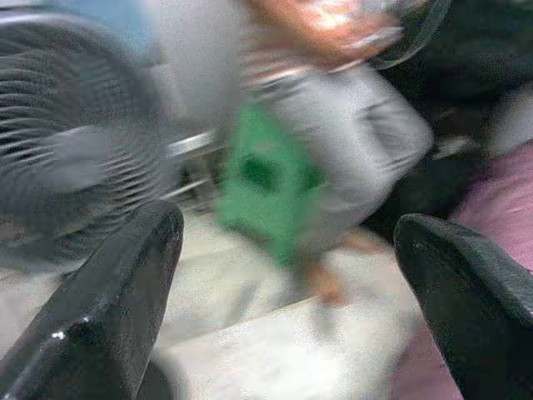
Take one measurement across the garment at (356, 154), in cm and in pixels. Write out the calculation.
Actual size ≈ 39.4 cm
Opposite edges: (330, 75), (374, 210)
Size in pixels = √((374 - 330)² + (210 - 75)²) = 142 px
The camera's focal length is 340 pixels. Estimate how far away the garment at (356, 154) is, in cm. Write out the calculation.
Distance = focal length × actual size / size in pixels = 340 × 39.4 / 142 = 94.3 cm
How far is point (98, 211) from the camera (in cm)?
42.5
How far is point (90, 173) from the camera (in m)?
0.398
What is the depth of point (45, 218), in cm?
38.0
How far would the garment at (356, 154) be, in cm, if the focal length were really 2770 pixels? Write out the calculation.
Distance = focal length × actual size / size in pixels = 2770 × 39.4 / 142 = 768.6 cm
